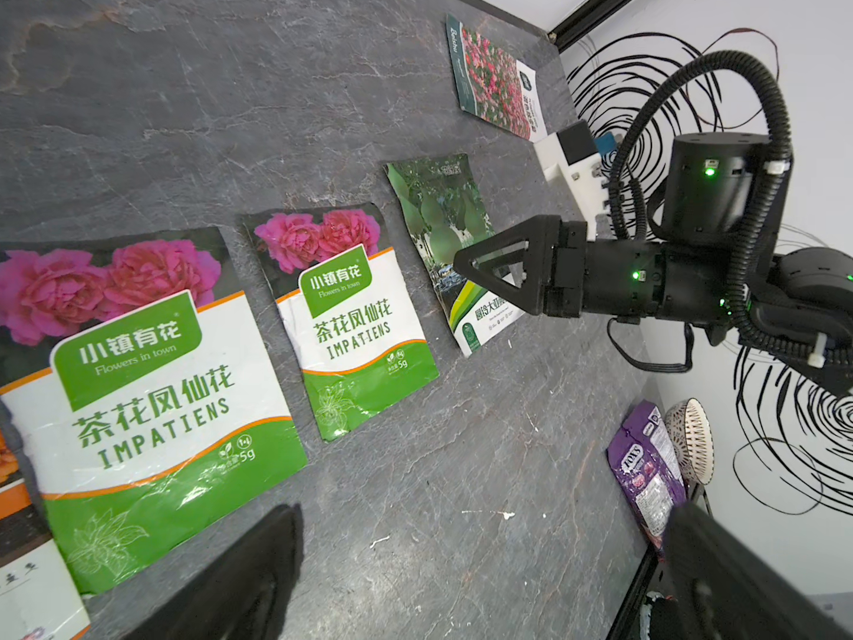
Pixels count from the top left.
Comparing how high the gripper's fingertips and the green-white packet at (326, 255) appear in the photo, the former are lower.
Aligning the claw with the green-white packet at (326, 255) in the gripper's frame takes 0.112 meters to the left and 0.020 meters down.
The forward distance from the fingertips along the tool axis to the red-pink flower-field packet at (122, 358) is 0.098 meters.
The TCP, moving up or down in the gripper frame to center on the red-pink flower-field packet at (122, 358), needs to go 0.028 meters down.
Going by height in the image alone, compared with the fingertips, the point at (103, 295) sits higher.
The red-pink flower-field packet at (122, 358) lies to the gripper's left.
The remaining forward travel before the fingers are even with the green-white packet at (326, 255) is 0.204 meters.
